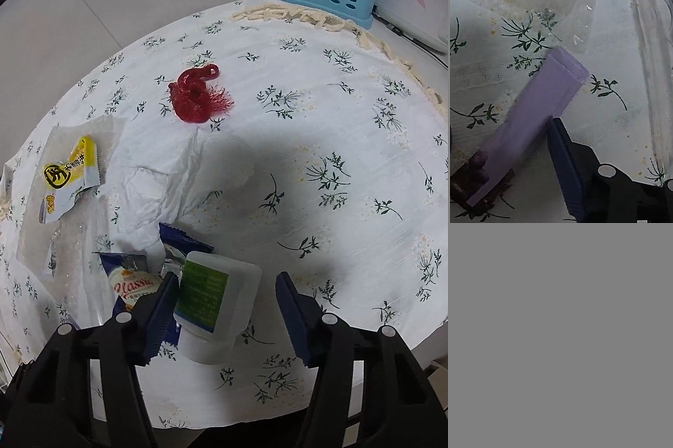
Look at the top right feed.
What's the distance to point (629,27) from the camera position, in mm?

161

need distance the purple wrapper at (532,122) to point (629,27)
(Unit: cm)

9.5

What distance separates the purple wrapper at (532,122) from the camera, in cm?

13.1

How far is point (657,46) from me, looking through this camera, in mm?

164

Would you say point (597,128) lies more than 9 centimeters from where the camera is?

yes

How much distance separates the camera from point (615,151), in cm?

14.4

